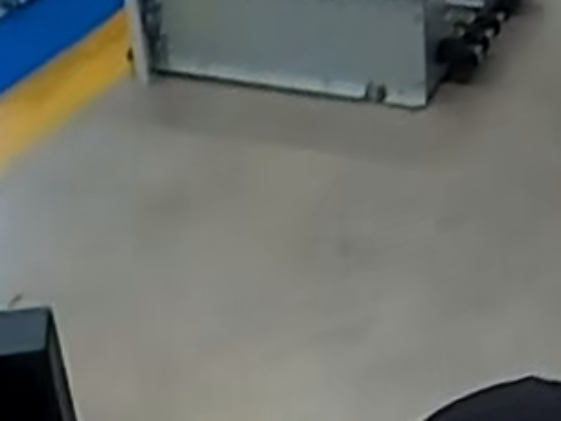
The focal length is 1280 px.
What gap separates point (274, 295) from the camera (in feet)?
4.829

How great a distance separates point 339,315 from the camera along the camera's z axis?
4.699 feet

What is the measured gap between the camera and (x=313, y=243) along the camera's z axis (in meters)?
1.538

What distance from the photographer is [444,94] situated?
1789 millimetres

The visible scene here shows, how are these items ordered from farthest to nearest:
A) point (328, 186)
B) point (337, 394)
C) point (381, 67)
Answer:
point (381, 67) → point (328, 186) → point (337, 394)

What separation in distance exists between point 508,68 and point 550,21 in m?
0.152

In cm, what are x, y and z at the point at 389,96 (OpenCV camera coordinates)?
(15.3, -16.1, 180.5)

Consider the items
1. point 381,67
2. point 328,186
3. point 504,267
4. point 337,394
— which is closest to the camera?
point 337,394

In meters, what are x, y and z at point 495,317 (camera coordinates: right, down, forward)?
(0.238, 0.118, 1.416)

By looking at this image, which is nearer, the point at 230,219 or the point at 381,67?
the point at 230,219

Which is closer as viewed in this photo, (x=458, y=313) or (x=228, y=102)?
(x=458, y=313)

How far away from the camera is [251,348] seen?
1.399m

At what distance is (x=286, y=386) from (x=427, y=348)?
167mm

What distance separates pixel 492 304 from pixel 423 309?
0.076m

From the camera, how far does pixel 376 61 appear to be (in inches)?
70.65

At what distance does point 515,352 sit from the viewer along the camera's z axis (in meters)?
1.399

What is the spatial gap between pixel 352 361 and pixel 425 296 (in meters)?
0.132

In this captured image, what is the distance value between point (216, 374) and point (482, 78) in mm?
678

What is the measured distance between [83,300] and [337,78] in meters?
0.543

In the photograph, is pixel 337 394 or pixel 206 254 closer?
pixel 337 394

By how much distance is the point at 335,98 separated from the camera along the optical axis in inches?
71.28

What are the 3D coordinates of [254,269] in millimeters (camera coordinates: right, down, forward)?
(-30, 69, 1499)

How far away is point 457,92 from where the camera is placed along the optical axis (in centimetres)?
179.0
